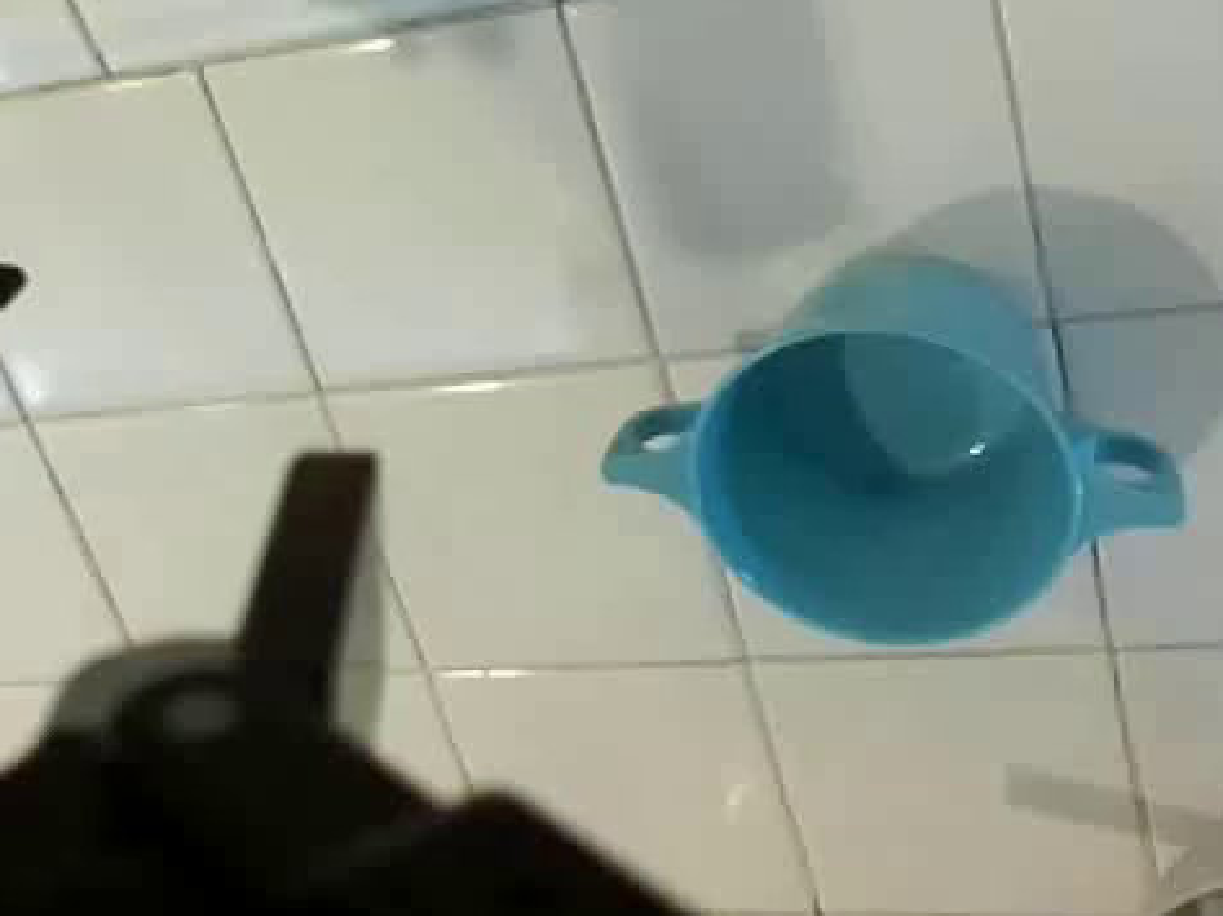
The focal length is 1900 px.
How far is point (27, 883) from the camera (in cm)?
11.1
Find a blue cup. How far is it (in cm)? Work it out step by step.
Position in the image: (885, 472)
Edges: (786, 324), (996, 623)
Size in pixels = √((996 − 786)² + (623 − 324)²) = 365 px
Real size ≈ 9.6 cm
Depth = focal length × real size ÷ size in pixels = 1900 × 9.6 ÷ 365 = 50.0 cm
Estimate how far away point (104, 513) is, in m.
0.626
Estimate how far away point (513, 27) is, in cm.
49.1
